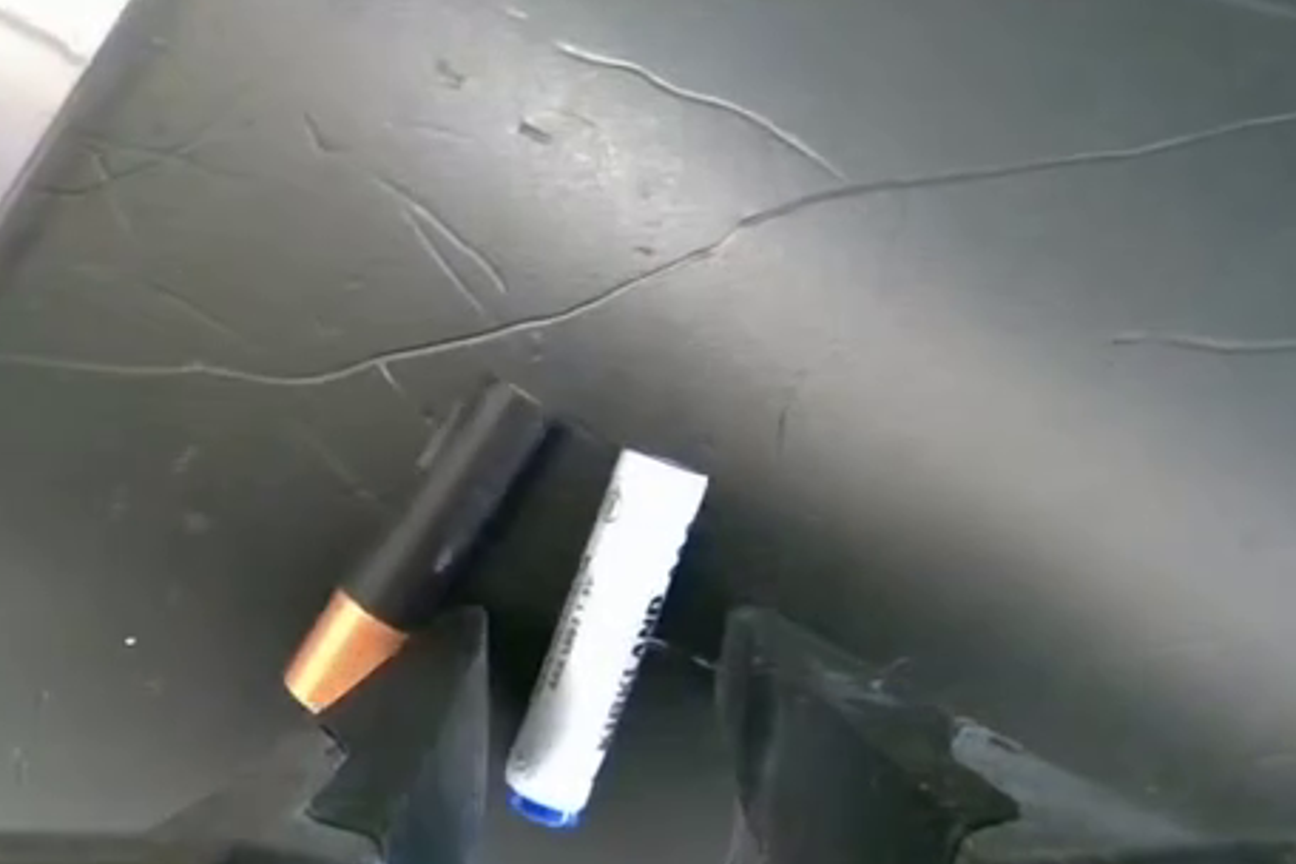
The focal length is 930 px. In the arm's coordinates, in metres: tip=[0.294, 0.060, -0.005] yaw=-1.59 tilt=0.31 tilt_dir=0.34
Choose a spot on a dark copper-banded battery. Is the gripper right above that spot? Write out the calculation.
Dark copper-banded battery: at (396, 586)
Where the gripper would land: (606, 653)
Error right in the image: about -0.024 m
Error up in the image: about 0.009 m
Image right, in the arm's axes = (cos(yaw), sin(yaw)) = (cos(-1.59), sin(-1.59)) = (-0.019, -1.000)
Image up, in the arm's axes = (-sin(yaw), cos(yaw)) = (1.000, -0.019)
Move = error right * image right + error up * image up = -0.024 * (-0.019, -1.000) + 0.009 * (1.000, -0.019) = (0.009, 0.024) m
New position = tip + move = (0.294, 0.060) + (0.009, 0.024) = (0.303, 0.084) m
Length of the move = sqrt(0.009^2 + 0.024^2) = 0.026 m
Lined up (within 0.02 m)? 0.026 >= 0.02, so no
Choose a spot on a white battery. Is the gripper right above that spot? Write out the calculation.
White battery: at (655, 490)
Where the gripper would land: (606, 653)
Error right in the image: about 0.005 m
Error up in the image: about 0.020 m
Image right, in the arm's axes = (cos(yaw), sin(yaw)) = (cos(-1.59), sin(-1.59)) = (-0.019, -1.000)
Image up, in the arm's axes = (-sin(yaw), cos(yaw)) = (1.000, -0.019)
Move = error right * image right + error up * image up = 0.005 * (-0.019, -1.000) + 0.020 * (1.000, -0.019) = (0.020, -0.005) m
New position = tip + move = (0.294, 0.060) + (0.020, -0.005) = (0.314, 0.055) m
Length of the move = sqrt(0.020^2 + (-0.005)^2) = 0.021 m
Lined up (within 0.02 m)? 0.021 >= 0.02, so no
